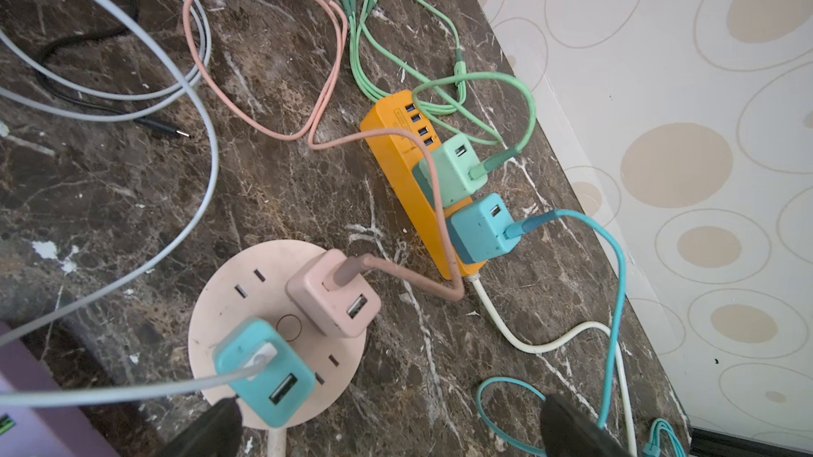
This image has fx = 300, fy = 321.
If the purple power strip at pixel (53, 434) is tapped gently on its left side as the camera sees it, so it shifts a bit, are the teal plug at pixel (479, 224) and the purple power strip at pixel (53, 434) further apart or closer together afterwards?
closer together

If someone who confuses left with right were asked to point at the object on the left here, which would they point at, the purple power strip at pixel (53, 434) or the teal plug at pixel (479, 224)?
the teal plug

